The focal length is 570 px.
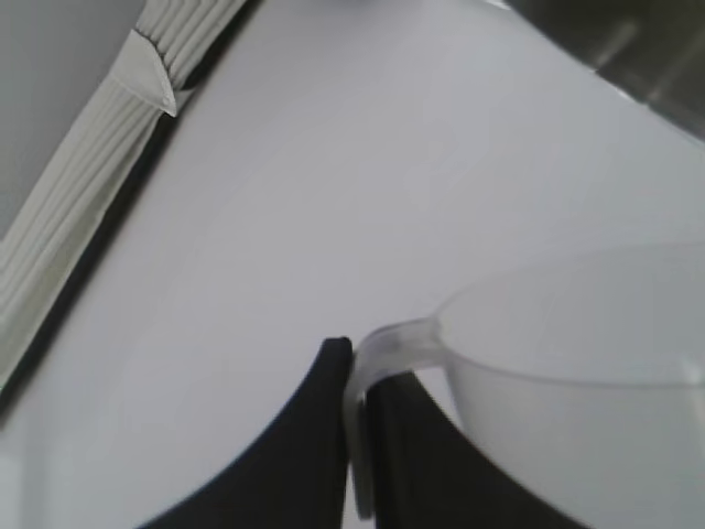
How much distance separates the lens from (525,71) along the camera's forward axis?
508 millimetres

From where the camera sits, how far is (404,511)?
6.3cm

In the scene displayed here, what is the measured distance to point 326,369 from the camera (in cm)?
10.4

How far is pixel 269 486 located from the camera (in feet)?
0.23

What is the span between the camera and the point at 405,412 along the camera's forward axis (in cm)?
9.0

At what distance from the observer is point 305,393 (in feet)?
0.31

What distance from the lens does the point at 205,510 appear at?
2.48 inches

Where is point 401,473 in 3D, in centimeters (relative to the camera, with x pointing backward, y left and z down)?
(-7.3, -0.5, 2.8)

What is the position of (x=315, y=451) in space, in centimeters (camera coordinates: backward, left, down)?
(-7.8, 0.6, 2.8)

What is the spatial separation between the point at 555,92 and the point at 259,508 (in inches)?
18.87

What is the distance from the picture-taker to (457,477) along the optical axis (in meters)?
0.07

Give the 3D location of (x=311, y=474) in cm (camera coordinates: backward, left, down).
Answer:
(-7.2, 0.6, 2.8)

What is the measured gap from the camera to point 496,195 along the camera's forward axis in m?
0.47

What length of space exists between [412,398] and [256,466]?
0.03 meters
